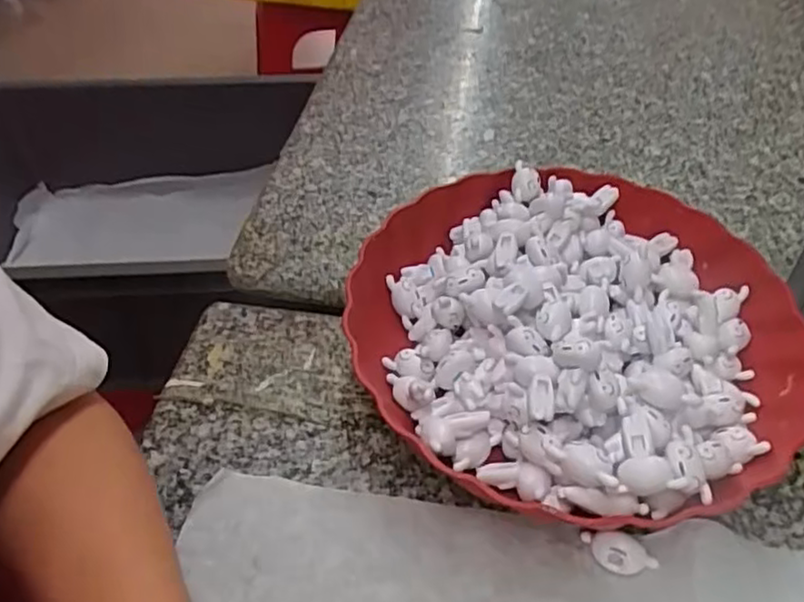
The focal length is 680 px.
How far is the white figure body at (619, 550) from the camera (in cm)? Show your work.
Edge pixels: (580, 534), (658, 566)
Actual size ≈ 3.9 cm
Size in pixels = √((658 − 580)² + (566 − 534)²) = 84 px
Depth = focal length × actual size ÷ size in pixels = 680 × 3.9 ÷ 84 = 31.6 cm
